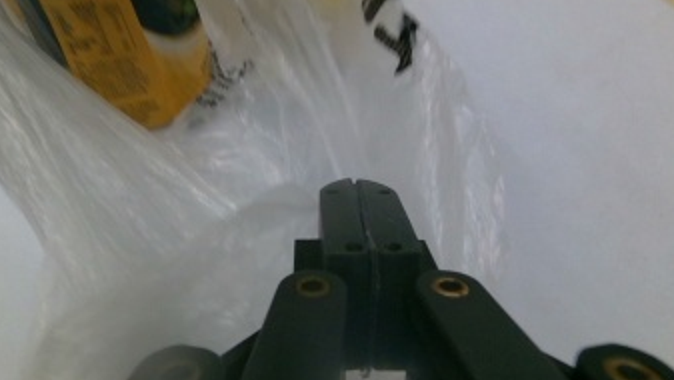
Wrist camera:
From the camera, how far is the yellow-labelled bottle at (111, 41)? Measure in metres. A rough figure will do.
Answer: 0.13
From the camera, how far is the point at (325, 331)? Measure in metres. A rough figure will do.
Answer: 0.06
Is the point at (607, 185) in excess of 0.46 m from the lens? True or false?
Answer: False
